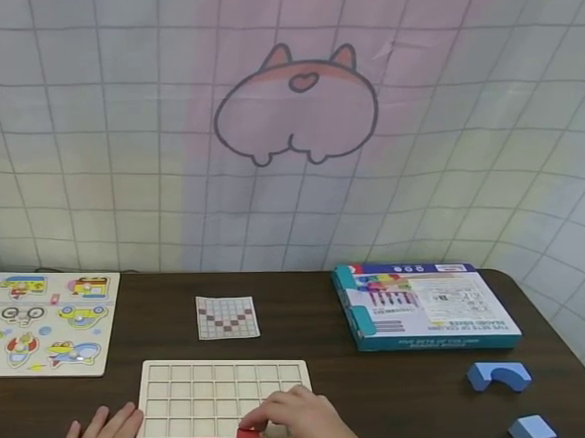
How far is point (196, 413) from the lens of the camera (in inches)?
22.98

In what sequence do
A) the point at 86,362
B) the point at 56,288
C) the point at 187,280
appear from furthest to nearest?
the point at 187,280
the point at 56,288
the point at 86,362

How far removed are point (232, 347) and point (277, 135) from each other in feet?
1.098

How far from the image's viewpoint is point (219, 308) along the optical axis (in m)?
0.751

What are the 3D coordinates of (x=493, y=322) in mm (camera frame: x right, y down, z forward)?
(283, 168, 765)

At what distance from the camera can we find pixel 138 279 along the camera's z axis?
2.582ft

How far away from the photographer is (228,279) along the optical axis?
2.756 feet

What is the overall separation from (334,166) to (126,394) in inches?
17.75

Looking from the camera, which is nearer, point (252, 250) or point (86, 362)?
point (86, 362)

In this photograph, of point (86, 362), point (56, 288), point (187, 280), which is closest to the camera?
point (86, 362)

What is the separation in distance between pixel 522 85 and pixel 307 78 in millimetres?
276

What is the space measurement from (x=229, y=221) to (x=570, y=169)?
0.495 metres

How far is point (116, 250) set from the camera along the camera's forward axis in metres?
0.783

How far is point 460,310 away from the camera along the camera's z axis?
0.777 metres

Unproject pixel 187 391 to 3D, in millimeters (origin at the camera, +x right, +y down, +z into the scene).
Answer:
(-134, 249, 610)

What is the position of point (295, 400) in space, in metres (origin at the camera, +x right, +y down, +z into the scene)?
(0.005, 0.221, 0.535)

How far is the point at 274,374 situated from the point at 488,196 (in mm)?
456

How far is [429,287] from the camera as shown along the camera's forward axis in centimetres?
81.2

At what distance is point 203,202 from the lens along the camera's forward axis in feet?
2.437

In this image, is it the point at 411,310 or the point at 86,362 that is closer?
the point at 86,362

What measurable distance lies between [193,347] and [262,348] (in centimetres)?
10.0

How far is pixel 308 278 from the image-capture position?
874mm
